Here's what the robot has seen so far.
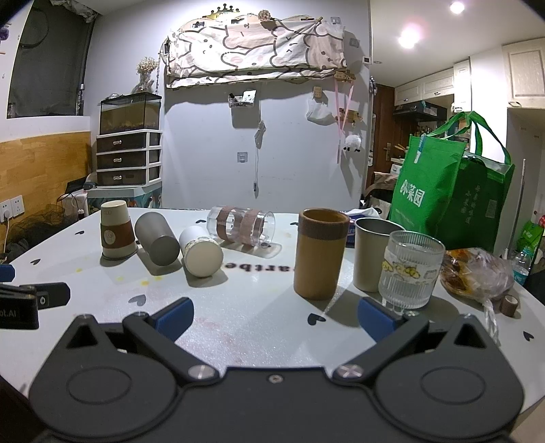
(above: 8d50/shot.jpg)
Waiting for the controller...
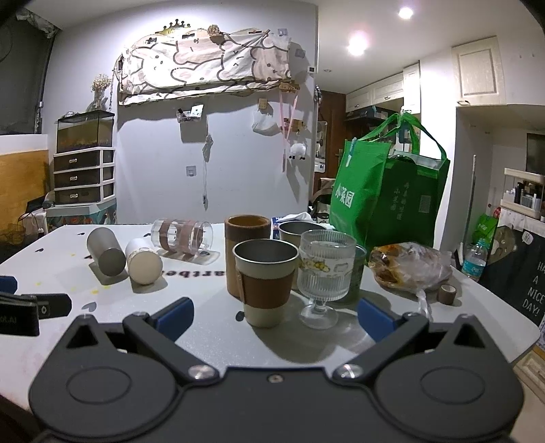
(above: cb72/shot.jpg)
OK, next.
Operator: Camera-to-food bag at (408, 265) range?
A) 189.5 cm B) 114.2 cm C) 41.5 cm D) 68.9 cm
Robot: C)
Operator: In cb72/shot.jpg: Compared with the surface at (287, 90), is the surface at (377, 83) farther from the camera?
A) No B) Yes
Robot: B)
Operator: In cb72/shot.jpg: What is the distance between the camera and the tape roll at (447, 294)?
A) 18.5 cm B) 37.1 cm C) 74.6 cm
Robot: B)
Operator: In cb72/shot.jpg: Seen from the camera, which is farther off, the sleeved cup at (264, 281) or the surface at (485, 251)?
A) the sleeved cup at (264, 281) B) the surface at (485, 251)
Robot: B)
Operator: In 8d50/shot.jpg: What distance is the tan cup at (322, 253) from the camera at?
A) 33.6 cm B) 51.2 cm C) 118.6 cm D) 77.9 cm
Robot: A)
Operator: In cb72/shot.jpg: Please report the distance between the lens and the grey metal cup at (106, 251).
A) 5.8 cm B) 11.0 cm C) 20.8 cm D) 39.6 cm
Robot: D)
